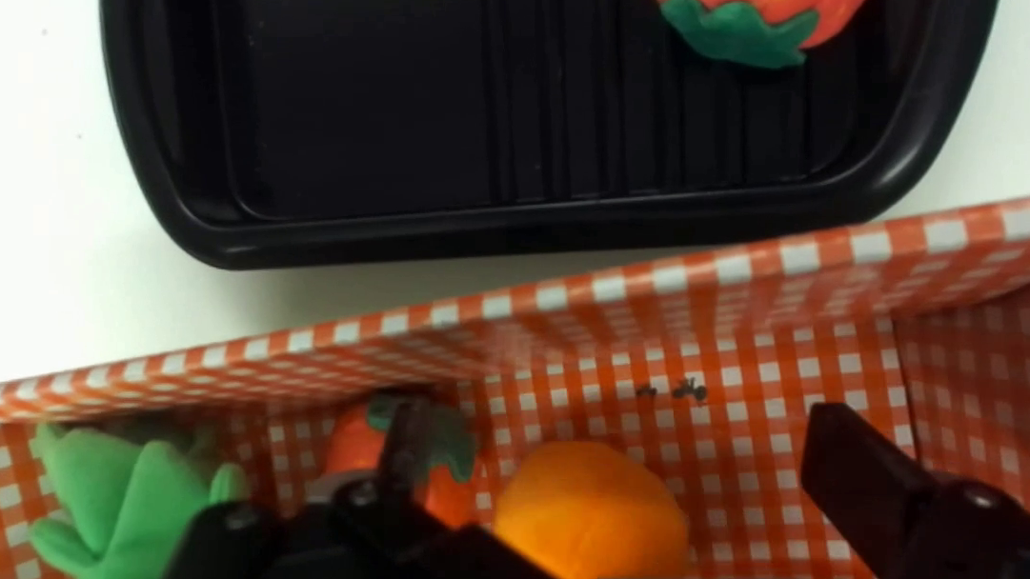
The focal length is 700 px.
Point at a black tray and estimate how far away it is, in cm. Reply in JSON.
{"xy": [388, 126], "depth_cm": 23.4}
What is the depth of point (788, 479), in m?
0.21
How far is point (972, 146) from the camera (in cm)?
19.0
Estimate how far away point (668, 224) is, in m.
0.18
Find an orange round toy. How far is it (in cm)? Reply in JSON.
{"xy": [592, 518], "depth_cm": 17.3}
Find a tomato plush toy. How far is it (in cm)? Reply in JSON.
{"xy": [753, 28], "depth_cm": 17.0}
